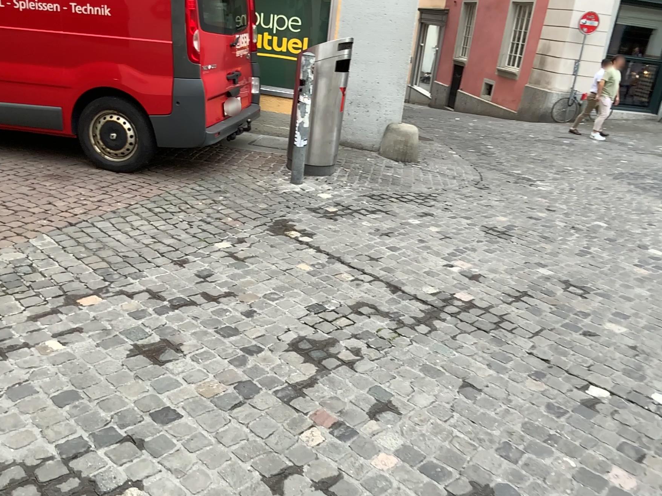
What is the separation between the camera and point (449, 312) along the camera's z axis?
3324mm

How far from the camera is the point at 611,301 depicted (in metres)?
3.70

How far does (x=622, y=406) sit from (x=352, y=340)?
122 cm

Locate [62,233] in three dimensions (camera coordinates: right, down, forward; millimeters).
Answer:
(-1707, -96, 3848)

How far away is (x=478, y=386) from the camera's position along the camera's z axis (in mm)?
2646

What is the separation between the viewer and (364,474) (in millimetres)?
2061

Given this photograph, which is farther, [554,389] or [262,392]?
[554,389]

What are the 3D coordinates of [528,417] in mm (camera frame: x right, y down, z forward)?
(806, 690, 2462)

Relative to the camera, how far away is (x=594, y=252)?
4561 millimetres

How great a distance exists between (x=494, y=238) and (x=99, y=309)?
293 centimetres

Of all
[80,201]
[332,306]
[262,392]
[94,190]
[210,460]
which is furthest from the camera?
[94,190]

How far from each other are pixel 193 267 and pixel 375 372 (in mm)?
1420

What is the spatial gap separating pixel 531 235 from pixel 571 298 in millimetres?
1196

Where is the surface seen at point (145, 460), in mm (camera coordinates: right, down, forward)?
(-620, 709, 2025)

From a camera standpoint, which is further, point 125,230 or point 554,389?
point 125,230

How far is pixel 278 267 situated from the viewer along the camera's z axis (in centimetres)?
371

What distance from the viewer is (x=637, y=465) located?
2.24m

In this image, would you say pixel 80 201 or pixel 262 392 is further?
pixel 80 201

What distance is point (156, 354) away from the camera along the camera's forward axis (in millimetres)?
2630

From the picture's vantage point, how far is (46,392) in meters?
2.31

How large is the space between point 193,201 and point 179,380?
8.33 ft

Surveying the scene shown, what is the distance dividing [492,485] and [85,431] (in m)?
1.42

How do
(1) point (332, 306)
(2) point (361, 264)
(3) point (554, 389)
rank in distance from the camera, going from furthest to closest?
(2) point (361, 264), (1) point (332, 306), (3) point (554, 389)
